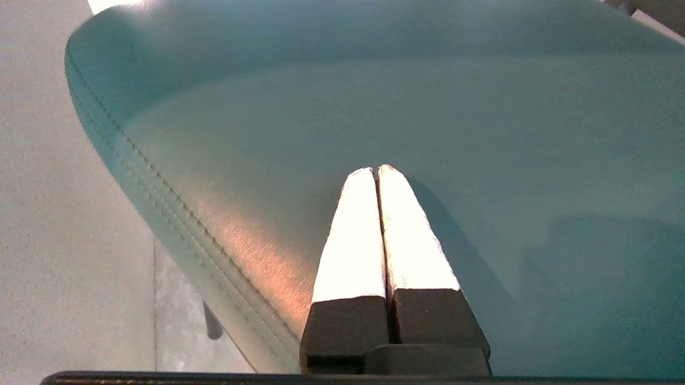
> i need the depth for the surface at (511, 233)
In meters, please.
About 0.146 m.
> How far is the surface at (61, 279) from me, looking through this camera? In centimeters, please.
About 36.3 cm.
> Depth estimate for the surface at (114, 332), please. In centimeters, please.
47.9 cm.
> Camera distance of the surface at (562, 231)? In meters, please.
0.150 m from the camera.
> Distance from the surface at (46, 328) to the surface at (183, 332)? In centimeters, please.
That's roughly 37.8 cm.
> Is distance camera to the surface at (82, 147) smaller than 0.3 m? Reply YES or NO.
NO
